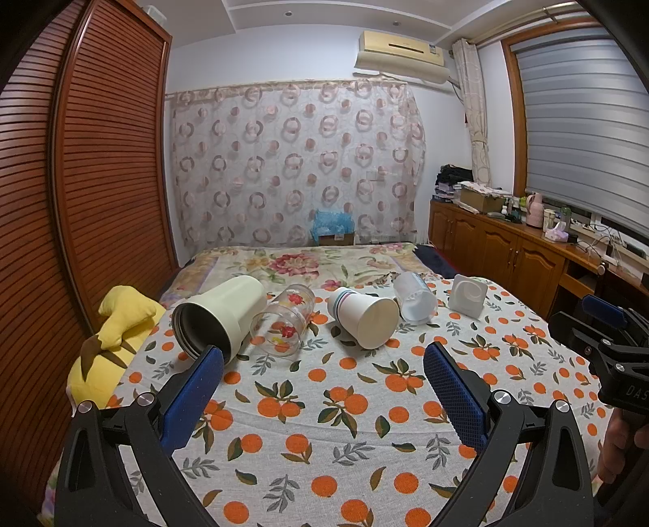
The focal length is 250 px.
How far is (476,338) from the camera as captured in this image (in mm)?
317

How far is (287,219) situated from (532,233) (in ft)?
6.378

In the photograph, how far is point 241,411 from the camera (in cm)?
22.2

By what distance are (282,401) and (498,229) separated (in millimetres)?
1735

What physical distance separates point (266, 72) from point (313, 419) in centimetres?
245.1

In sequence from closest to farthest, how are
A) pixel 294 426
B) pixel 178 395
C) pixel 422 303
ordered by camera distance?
pixel 178 395 < pixel 294 426 < pixel 422 303

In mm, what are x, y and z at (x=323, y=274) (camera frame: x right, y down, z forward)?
(-2, -6, 1216)

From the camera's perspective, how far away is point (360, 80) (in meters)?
1.720

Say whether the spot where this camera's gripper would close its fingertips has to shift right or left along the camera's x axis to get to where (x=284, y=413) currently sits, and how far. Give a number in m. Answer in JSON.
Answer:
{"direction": "left", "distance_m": 0.040}

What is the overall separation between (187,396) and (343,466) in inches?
6.55

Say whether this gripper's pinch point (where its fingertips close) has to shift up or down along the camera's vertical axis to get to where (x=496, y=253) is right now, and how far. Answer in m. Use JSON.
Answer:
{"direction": "up", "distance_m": 0.191}

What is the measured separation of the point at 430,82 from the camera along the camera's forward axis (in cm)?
173.8

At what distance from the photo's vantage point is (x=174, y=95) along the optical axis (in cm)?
153.2

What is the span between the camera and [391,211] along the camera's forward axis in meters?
2.211

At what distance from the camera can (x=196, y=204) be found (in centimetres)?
200.3

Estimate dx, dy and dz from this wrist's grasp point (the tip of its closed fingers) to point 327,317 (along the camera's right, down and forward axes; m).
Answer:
(0.005, 0.030, 0.258)

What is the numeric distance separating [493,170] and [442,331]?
2.200 meters

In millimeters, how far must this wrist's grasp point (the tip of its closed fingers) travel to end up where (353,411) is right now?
143

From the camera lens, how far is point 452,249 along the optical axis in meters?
1.985

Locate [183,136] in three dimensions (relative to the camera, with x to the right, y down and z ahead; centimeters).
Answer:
(-127.0, -125.9, 172.2)

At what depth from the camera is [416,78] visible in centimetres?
171.7

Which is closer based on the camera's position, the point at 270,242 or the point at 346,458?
the point at 346,458

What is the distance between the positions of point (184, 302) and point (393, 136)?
7.474 feet

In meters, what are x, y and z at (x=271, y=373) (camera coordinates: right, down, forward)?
(-0.063, 0.116, 0.276)

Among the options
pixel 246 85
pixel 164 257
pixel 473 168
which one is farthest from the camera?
pixel 473 168

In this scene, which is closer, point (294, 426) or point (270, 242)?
point (294, 426)

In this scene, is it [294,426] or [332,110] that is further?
[332,110]
